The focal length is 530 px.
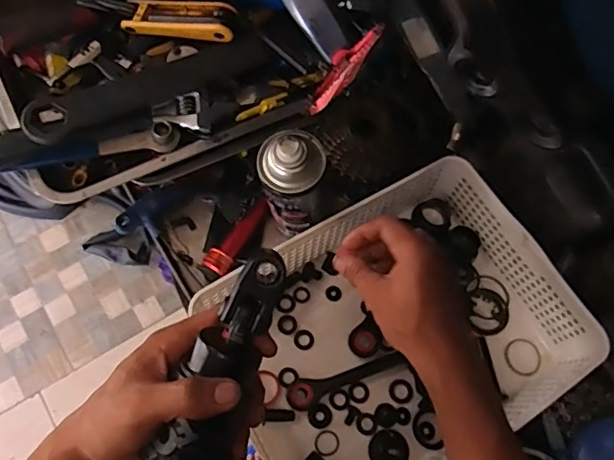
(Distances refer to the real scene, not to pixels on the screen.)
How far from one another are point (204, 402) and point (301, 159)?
0.23m

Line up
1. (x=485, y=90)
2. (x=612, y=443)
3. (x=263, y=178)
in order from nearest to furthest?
(x=485, y=90) < (x=263, y=178) < (x=612, y=443)

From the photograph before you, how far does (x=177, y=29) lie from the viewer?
0.58 m

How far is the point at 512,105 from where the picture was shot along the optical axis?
214mm

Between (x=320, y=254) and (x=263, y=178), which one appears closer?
(x=263, y=178)

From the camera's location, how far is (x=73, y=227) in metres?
1.49

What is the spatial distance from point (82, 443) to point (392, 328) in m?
0.23

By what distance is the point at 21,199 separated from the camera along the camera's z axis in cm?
152.2

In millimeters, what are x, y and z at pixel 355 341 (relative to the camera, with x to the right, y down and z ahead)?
(49, 114, 546)

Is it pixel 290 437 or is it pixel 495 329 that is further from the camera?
pixel 495 329

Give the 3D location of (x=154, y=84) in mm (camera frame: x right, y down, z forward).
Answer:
(-160, -153, 553)

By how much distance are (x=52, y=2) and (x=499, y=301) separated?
1.996ft

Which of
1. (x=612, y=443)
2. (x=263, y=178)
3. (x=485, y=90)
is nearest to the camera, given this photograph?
(x=485, y=90)

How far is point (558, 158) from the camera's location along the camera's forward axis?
48.0 centimetres

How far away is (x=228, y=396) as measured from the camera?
0.32m

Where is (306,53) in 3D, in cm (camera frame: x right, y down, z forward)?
(-0.1, -20.5, 61.6)

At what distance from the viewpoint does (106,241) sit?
146.5cm

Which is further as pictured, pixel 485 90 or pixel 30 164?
pixel 30 164

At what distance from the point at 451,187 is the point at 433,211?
0.04 m

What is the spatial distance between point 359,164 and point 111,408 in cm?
32.6

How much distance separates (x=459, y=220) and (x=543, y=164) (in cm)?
13.1

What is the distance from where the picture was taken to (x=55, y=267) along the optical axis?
1.47 meters

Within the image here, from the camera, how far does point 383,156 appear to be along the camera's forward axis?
53.7 centimetres
